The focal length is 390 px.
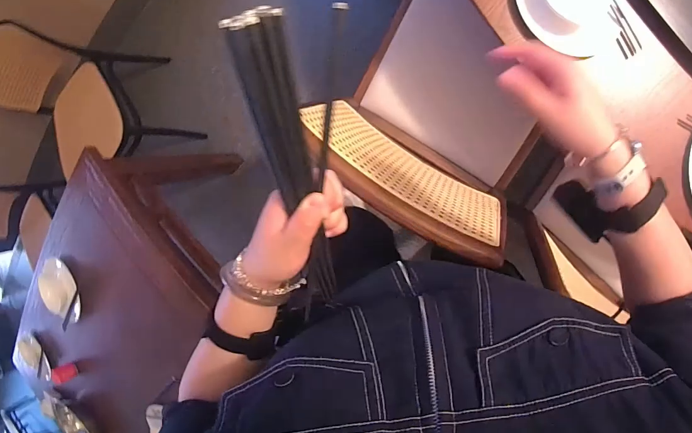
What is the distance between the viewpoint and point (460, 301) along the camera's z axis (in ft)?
0.983

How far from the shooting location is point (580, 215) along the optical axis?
329mm

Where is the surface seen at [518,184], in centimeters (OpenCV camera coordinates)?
(45.3, -6.9, 94.7)

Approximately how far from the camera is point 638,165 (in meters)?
0.245

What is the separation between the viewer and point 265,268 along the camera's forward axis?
1.007 ft

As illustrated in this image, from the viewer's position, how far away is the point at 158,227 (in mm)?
843

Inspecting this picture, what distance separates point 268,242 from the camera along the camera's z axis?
299mm

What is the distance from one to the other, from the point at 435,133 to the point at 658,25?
1.872ft

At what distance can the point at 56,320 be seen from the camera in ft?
2.933

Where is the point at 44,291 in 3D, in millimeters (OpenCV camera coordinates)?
(-881, 279, 885)

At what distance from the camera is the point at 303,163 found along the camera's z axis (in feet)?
0.886

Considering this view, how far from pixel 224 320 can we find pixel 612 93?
0.612 m

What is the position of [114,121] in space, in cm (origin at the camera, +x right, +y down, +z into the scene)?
(-75.9, -27.9, 107.9)

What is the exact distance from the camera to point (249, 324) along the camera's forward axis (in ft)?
1.102

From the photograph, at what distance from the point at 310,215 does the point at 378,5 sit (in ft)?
4.169
